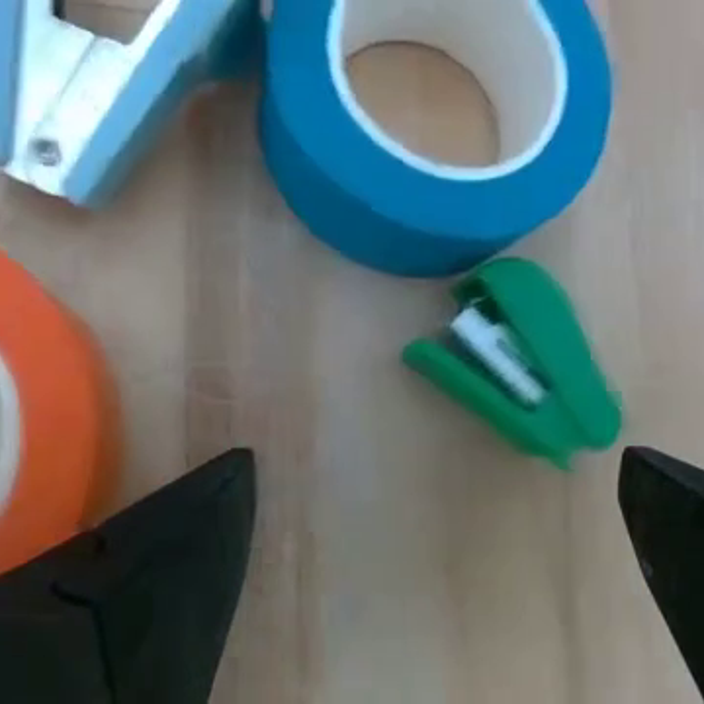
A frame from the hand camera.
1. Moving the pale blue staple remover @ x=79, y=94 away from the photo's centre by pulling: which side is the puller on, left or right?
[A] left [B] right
[A]
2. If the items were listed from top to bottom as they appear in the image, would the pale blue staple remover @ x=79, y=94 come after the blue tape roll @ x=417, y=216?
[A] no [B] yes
[A]
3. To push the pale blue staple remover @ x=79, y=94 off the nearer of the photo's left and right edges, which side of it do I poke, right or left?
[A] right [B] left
[A]
